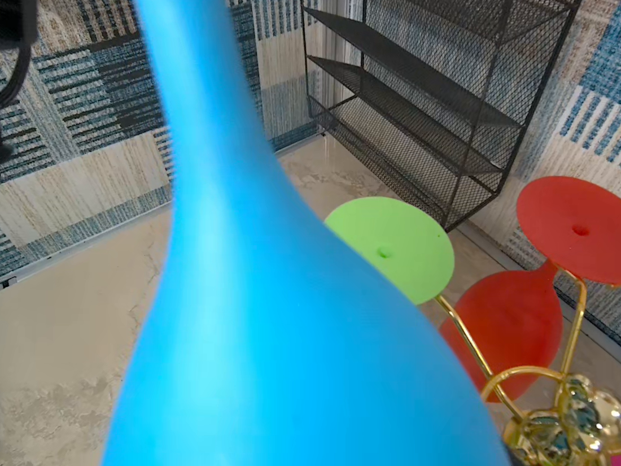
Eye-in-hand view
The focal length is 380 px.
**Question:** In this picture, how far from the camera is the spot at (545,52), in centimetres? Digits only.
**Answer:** 41

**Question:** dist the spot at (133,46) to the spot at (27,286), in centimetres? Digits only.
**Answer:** 37

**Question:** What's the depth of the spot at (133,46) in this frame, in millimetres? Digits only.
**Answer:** 553

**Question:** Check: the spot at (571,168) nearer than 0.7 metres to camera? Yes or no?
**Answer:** Yes

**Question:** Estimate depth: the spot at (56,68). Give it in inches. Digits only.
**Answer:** 20

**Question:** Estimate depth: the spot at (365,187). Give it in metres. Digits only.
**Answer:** 0.69

